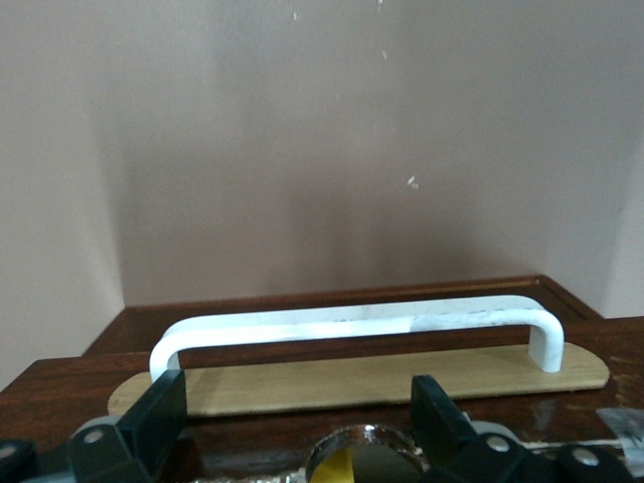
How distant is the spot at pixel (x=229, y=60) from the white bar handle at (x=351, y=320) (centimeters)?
It's about 19.9 centimeters.

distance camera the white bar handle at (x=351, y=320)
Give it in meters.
Depth: 0.147 meters.

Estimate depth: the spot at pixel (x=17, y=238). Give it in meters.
Roughly 0.293 meters from the viewpoint.

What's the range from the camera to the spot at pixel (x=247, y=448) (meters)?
0.140 meters, roughly.

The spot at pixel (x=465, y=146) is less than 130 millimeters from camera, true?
no

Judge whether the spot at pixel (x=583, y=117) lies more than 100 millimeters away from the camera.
yes

